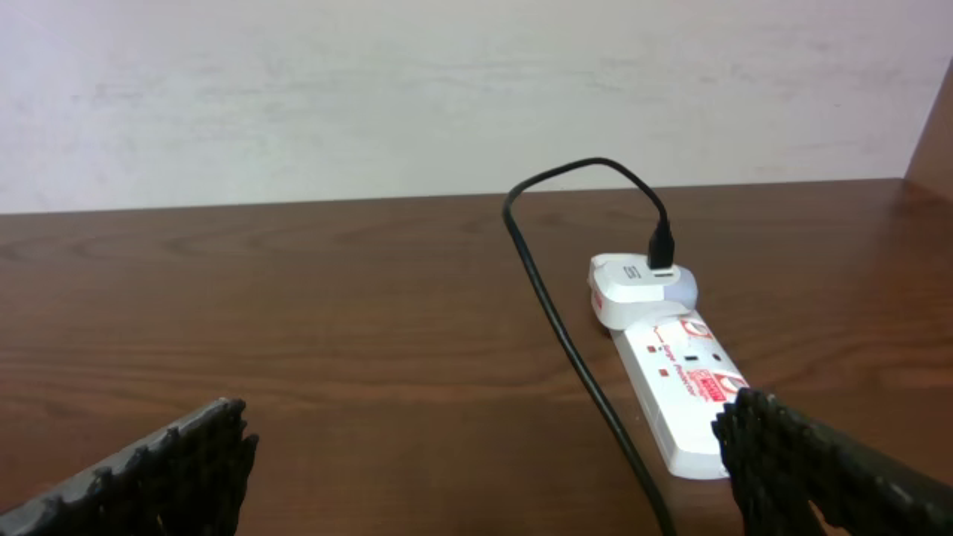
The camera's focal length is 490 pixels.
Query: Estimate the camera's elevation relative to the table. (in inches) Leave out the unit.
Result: 9.5
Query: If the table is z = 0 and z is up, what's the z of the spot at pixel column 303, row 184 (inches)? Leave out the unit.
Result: 0.9
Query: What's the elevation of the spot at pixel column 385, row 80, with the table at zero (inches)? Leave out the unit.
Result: 5.6
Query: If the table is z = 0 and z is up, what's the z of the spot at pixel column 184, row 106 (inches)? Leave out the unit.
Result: 5.0
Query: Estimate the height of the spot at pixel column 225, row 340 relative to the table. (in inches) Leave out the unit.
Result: 0.0
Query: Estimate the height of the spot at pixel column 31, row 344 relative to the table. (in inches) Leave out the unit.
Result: 0.0
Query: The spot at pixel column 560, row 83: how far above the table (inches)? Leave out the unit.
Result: 5.0
